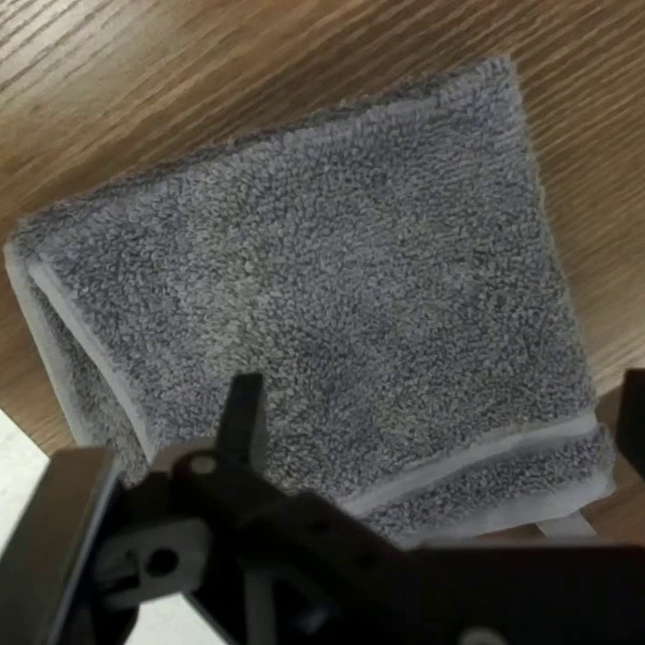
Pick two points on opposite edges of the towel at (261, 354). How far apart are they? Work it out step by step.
Physical size: about 19.5 cm
Endpoints: (62, 406), (563, 277)
Apparent size = sqrt((563 - 62)^2 + (406 - 277)^2) = 517 px
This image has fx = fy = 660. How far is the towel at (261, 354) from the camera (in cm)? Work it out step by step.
Distance from the camera = focal length * physical size / apparent size = 660 * 19.5 / 517 = 24.9 cm
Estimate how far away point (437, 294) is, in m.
0.24
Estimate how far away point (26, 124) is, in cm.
22.2
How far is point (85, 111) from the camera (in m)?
0.22
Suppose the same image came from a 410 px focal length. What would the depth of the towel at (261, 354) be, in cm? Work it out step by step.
Distance from the camera = focal length * physical size / apparent size = 410 * 19.5 / 517 = 15.5 cm
